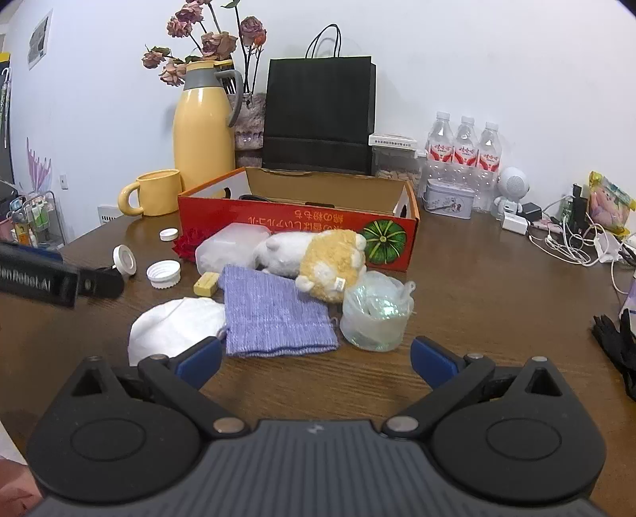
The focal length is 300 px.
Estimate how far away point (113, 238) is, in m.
0.43
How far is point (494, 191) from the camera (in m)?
0.62
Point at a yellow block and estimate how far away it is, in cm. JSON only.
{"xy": [206, 284], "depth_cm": 29.7}
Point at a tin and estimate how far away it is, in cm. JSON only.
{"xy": [447, 201], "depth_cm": 57.4}
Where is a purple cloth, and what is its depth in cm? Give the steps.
Pixel: (274, 314)
Endpoints: (225, 313), (327, 307)
Size in the image = sqrt((327 - 225)^2 + (313 - 307)^2) = 102 px
True size ≈ 9.2 cm
Depth = focal length * true size / size in the image = 300 * 9.2 / 102 = 27.1 cm
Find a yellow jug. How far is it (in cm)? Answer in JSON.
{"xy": [205, 131], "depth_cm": 53.0}
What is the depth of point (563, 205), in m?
0.57
